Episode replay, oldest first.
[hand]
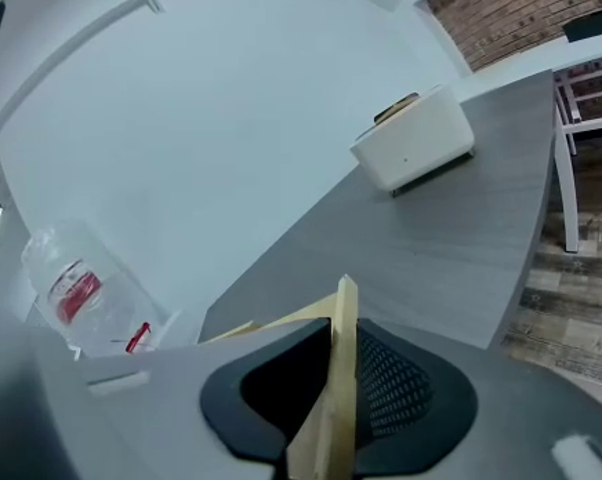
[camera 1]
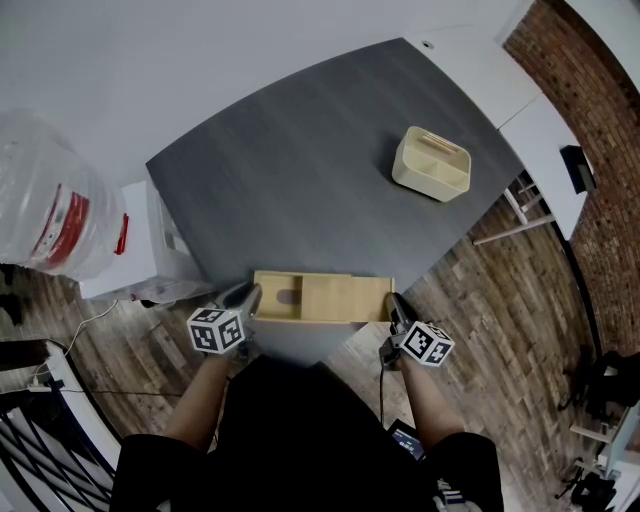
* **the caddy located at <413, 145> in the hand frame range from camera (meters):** 0.28
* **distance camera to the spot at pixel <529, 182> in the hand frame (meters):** 0.14
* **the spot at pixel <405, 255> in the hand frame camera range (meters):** 0.23
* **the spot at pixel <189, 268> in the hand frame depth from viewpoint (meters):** 0.77
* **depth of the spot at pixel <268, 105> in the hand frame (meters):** 0.78
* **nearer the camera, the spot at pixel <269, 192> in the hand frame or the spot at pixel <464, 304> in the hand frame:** spot at pixel <464, 304> in the hand frame
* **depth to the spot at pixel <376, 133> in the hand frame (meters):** 0.30
